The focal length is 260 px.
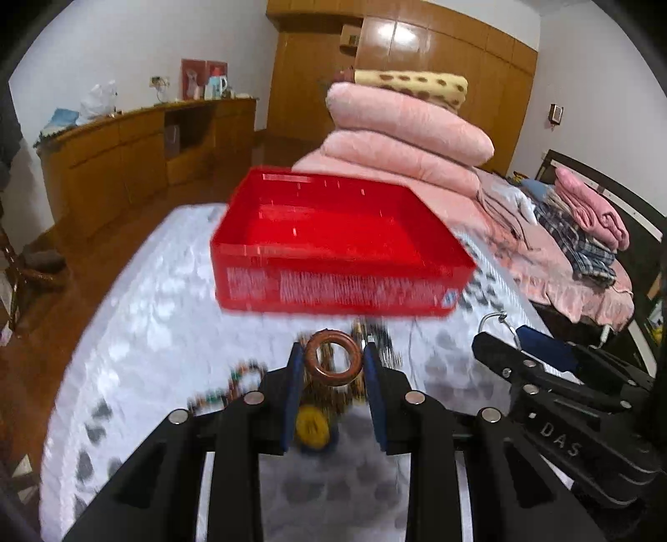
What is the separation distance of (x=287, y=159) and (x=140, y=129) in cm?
155.2

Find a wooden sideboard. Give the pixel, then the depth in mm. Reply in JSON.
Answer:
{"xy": [138, 146], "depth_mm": 1019}

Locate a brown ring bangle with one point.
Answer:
[332, 358]

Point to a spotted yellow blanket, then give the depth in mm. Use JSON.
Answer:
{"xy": [417, 85], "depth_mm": 690}

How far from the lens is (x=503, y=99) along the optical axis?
205.5cm

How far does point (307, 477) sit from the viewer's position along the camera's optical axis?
0.127 m

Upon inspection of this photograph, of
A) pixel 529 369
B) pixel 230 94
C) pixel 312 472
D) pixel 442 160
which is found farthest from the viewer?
pixel 230 94

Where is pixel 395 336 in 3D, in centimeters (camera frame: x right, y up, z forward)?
(5.8, -4.9, 23.2)

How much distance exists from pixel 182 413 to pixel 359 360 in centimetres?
8.0

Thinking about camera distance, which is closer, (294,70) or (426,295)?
(426,295)

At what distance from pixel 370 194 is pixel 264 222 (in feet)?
0.568

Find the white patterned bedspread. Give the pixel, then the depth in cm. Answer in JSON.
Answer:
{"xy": [166, 292], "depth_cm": 22.0}

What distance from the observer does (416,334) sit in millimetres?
238

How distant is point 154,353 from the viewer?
16.8cm

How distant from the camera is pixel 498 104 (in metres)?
2.129

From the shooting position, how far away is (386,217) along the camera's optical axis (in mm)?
419

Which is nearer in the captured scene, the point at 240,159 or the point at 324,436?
the point at 324,436

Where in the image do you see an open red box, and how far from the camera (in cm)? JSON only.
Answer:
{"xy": [333, 246], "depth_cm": 33.0}

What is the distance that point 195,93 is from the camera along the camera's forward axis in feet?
4.661

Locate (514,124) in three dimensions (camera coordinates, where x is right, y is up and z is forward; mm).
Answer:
(2361, 2082, 2219)

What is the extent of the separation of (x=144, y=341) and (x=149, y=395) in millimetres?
53

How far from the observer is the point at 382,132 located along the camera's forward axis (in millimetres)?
797
